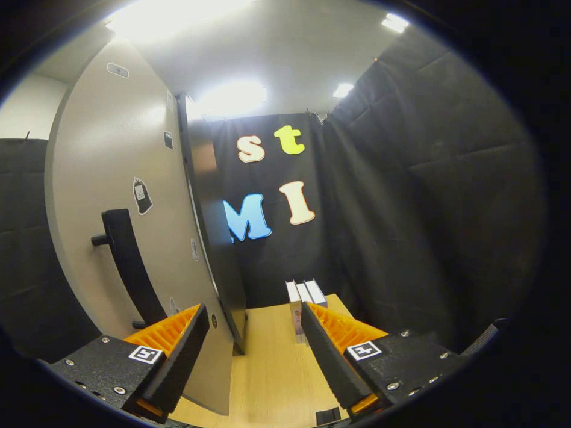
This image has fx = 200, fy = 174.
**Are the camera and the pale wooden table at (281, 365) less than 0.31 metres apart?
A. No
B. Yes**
A.

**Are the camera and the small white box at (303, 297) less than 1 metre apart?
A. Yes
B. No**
A.

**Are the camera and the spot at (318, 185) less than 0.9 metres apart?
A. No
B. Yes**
A.

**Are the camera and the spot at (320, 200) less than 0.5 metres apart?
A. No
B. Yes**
A.

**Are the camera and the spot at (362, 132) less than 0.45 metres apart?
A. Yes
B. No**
B.

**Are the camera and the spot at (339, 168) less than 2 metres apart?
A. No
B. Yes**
B.

